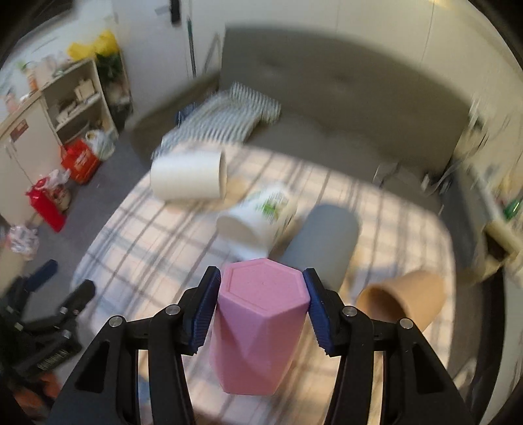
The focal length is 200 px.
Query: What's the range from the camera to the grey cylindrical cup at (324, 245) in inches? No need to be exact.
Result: 7 inches
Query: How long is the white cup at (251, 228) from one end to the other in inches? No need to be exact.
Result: 4 inches
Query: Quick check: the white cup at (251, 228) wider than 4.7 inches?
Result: No
